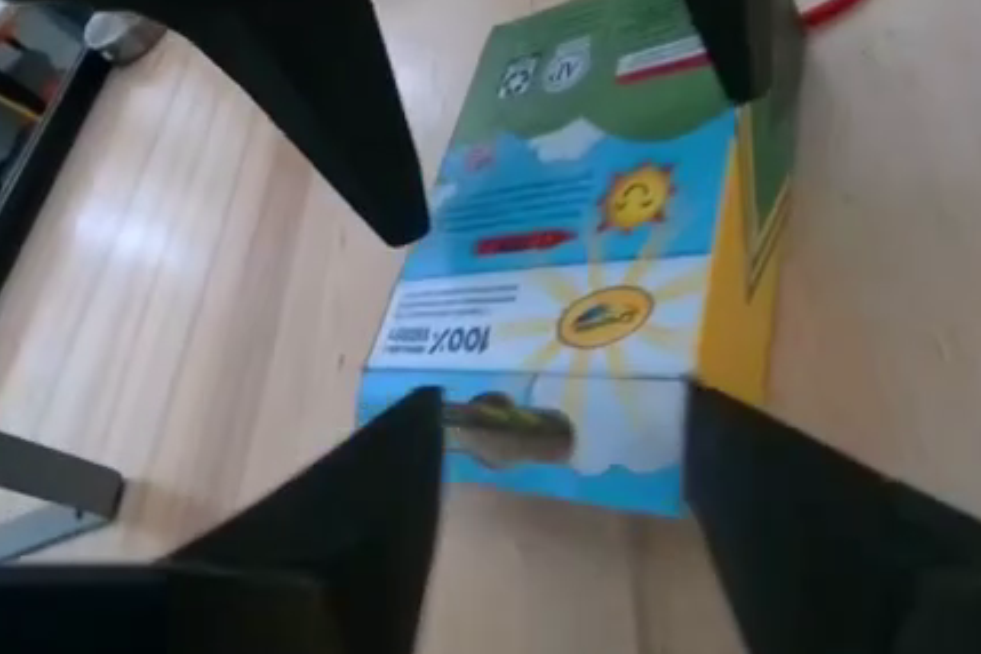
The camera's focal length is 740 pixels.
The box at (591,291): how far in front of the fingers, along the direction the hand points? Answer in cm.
1.3 centimeters
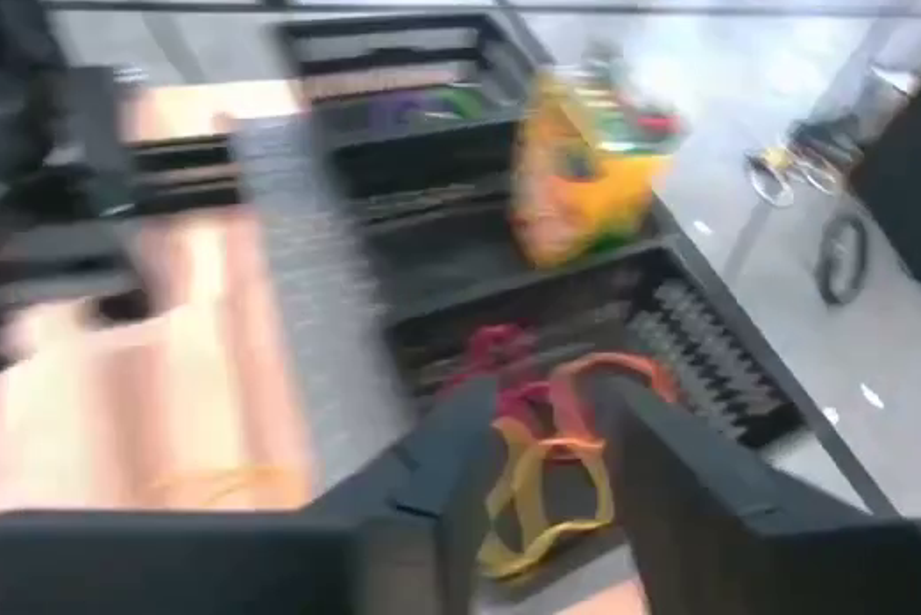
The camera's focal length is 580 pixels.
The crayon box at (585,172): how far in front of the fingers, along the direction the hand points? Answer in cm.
18.3 centimeters
